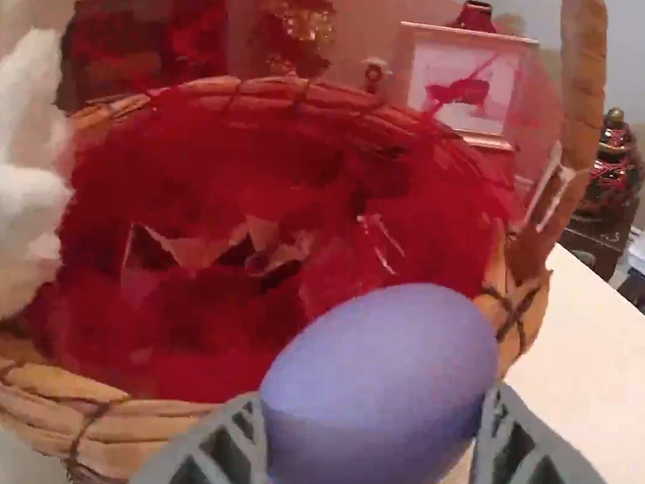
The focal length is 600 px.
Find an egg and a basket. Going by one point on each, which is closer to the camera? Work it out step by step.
Egg: pixel (371, 400), depth ≈ 11.0 cm
Basket: pixel (71, 418), depth ≈ 16.2 cm
Comparison: 11.0 < 16.2
Closer to the camera: egg
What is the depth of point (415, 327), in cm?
12.0
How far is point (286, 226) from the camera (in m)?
0.265
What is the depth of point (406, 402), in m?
0.111
